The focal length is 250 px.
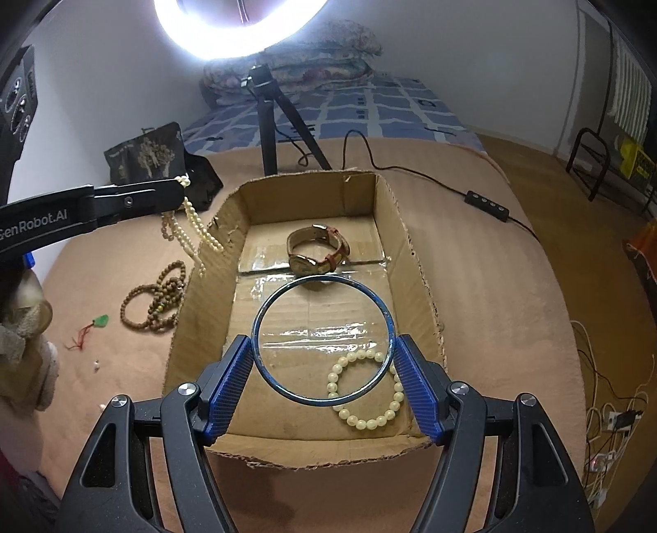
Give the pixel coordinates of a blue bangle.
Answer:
(263,312)

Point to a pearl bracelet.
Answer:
(371,424)

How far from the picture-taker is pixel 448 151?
0.408 m

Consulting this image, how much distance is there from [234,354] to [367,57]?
1.078 m

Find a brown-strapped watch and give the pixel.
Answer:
(318, 252)

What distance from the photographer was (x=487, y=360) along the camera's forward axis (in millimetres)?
180

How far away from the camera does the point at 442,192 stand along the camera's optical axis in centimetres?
32.7

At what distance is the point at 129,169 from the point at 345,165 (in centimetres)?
38.8

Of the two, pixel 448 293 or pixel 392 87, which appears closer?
pixel 448 293

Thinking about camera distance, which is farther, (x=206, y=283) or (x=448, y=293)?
(x=448, y=293)

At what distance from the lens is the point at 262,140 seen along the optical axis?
28.4 centimetres

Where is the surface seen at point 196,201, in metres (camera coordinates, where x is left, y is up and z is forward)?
(0.195, 0.109, 0.345)

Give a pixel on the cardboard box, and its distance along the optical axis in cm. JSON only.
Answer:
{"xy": [205, 295], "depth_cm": 20.2}

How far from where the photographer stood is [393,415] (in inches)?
6.11

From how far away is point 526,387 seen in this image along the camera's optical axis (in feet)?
0.511

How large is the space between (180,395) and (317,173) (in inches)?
9.84

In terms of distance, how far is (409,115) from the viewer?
1.930 feet

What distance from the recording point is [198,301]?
0.191m

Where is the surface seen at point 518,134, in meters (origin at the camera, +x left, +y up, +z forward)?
(-1.318, 0.930, 1.123)

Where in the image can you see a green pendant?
(101, 322)

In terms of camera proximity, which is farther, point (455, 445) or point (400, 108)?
point (400, 108)

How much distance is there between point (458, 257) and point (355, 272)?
120mm
